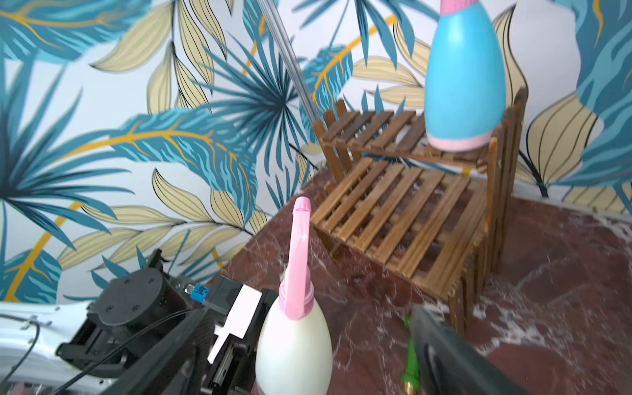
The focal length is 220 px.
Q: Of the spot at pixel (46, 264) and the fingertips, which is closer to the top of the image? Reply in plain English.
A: The spot at pixel (46, 264) is nearer the top of the image than the fingertips.
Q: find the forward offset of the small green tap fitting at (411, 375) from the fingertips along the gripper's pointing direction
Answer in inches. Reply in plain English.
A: To be level with the small green tap fitting at (411, 375), the gripper must still advance 5.1 in.
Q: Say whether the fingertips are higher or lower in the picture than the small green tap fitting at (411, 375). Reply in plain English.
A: The fingertips are higher in the picture.
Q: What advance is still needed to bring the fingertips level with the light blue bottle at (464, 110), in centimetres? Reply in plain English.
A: Along the gripper's pointing direction, the light blue bottle at (464, 110) lies ahead of the fingertips by 19.3 cm.
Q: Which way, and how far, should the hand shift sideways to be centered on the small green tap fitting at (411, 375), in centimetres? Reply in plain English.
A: To be in line with the small green tap fitting at (411, 375), the fingertips should slide 15.5 cm right.
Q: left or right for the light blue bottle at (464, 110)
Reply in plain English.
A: To line up with the light blue bottle at (464, 110), the gripper must shift right.
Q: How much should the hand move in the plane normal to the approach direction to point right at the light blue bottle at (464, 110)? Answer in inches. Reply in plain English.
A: Aligning the claw with the light blue bottle at (464, 110) in the tool frame takes 6.5 in right and 2.2 in up.
